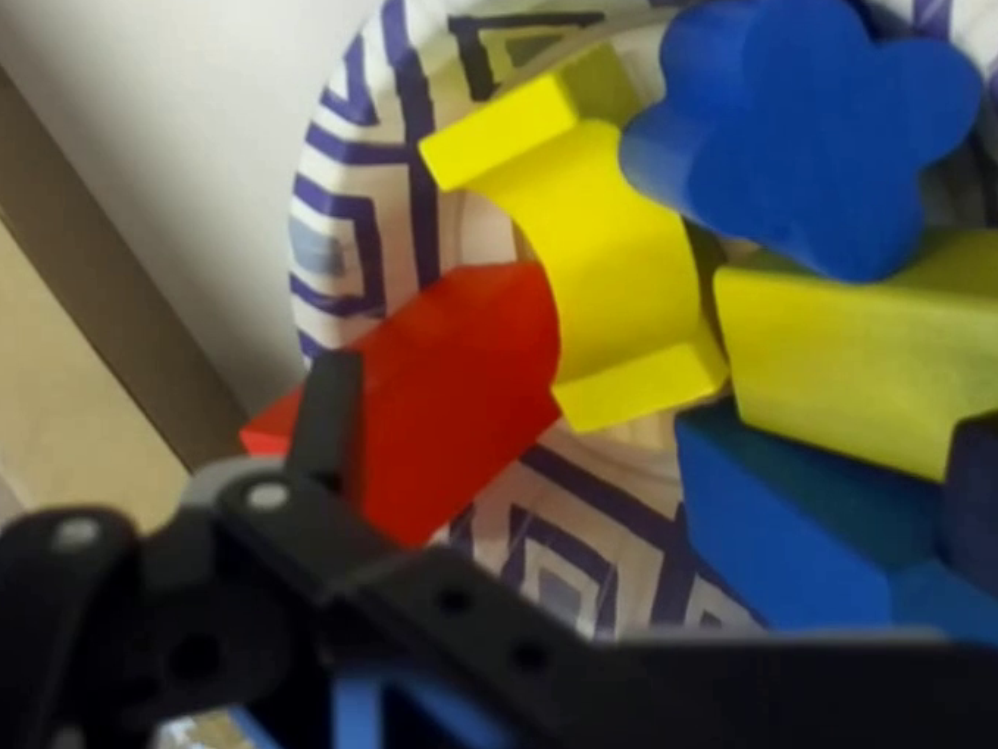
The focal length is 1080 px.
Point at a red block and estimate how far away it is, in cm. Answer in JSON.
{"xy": [462, 383], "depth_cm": 20.0}
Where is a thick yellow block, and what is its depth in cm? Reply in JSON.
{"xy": [864, 362], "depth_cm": 15.7}
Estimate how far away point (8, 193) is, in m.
0.238
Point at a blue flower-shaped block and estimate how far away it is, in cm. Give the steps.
Position in the image: (815, 119)
Edge pixels: (660, 63), (921, 178)
Size in the image = √((921 - 660)² + (178 - 63)²) = 285 px
True size ≈ 4.1 cm
Distance = focal length × true size / size in the image = 1080 × 4.1 / 285 = 15.5 cm
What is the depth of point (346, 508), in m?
0.114
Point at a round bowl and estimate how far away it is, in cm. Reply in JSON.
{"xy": [368, 119], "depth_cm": 18.8}
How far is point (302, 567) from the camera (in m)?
0.102
